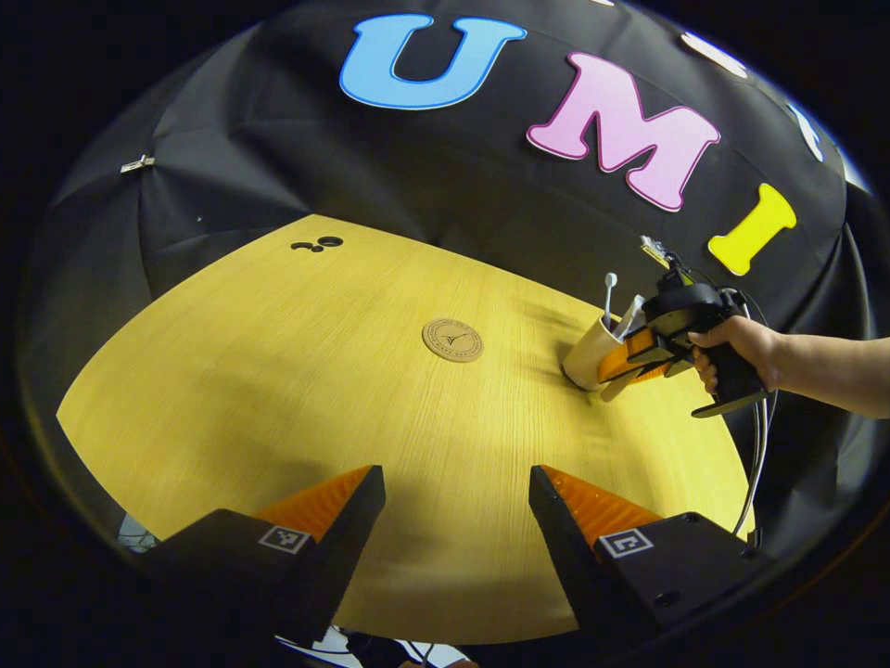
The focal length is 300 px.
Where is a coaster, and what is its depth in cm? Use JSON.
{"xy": [452, 340], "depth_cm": 42.1}
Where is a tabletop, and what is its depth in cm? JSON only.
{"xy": [314, 409], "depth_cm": 26.3}
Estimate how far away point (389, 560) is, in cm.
17.0
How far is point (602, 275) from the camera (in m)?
0.615
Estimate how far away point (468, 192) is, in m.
0.523
